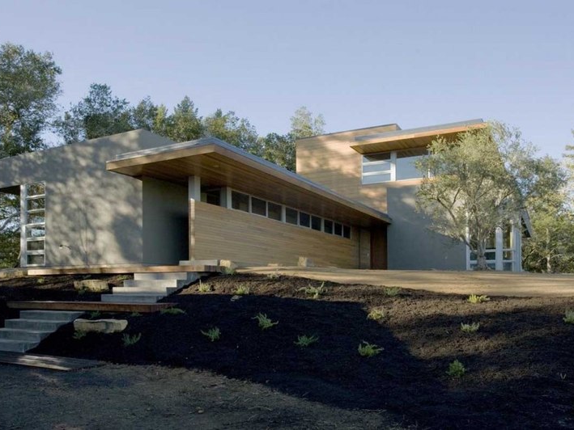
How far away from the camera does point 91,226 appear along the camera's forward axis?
12880 mm

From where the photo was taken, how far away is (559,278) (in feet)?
28.7

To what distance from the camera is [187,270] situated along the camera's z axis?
9137 mm

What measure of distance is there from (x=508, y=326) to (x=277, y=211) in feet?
31.7

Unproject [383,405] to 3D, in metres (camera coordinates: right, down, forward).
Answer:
(0.77, 1.52, 4.19)

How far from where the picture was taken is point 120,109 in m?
27.4

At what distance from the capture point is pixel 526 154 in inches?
478

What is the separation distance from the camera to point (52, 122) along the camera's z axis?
2479 centimetres

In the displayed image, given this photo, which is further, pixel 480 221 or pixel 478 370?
pixel 480 221

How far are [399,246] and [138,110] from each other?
17.3m

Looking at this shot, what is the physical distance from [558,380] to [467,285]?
3.52m

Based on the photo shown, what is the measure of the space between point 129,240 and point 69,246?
218 centimetres

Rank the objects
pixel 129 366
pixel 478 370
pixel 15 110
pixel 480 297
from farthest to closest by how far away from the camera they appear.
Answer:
pixel 15 110
pixel 480 297
pixel 129 366
pixel 478 370

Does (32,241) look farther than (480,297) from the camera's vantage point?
Yes

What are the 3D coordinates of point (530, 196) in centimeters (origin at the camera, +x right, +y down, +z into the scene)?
(569, -43, 1226)

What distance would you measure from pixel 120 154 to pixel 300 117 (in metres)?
28.9

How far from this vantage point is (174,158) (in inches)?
398

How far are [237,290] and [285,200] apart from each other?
7.05 m

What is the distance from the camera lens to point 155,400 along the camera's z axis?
4.50 metres

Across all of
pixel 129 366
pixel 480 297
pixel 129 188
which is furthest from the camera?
pixel 129 188

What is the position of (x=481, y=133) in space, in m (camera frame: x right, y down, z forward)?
(4.78, -2.00, 12.93)

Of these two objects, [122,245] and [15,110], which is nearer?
[122,245]

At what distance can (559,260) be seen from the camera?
31.8 metres
